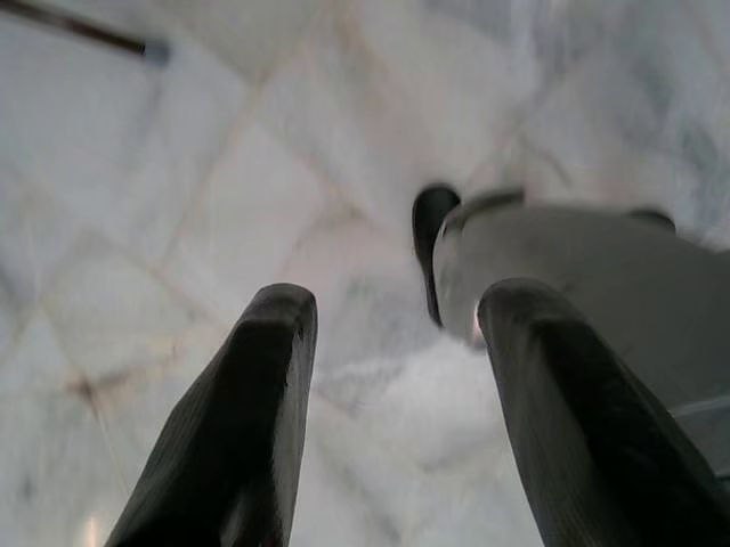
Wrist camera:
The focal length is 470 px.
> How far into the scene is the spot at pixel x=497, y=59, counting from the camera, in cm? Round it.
57
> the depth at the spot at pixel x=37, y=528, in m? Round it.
0.74
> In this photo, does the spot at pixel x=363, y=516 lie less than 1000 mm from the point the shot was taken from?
yes
